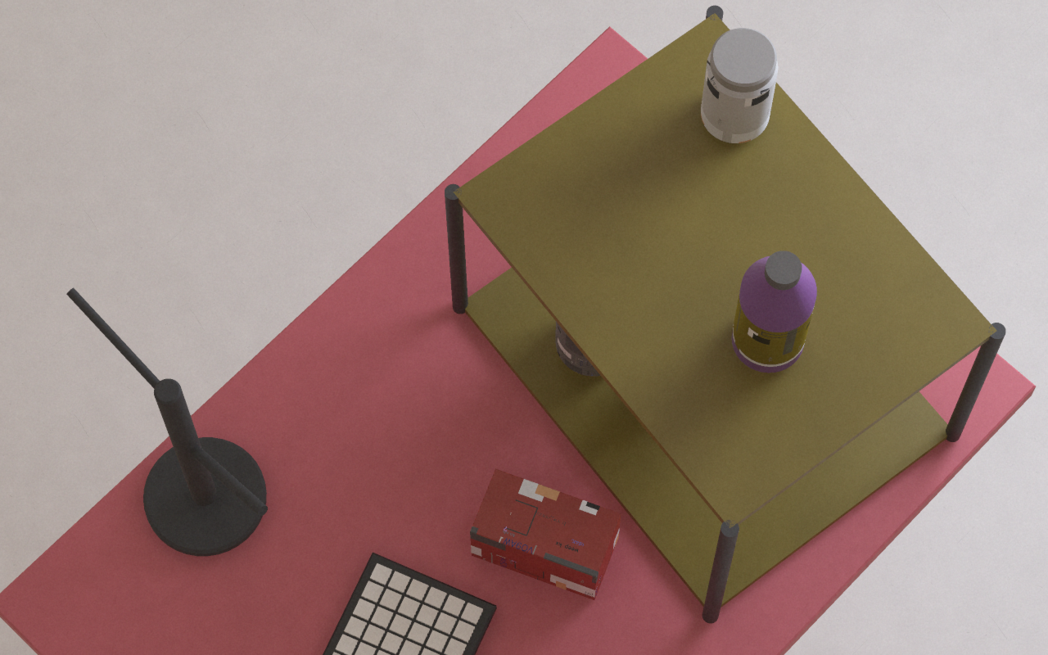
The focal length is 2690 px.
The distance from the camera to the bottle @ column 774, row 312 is 2.24 m.
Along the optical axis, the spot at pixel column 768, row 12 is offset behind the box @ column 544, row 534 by 1.36 m.
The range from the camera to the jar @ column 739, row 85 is 2.33 m.
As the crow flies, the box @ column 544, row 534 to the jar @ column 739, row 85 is 0.47 m.
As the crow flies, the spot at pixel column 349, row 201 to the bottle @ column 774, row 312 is 1.58 m.
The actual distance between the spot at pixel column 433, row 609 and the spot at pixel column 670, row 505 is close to 0.25 m.
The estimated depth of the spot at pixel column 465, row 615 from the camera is 2.54 m.
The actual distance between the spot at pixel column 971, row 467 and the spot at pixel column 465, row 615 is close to 1.26 m.
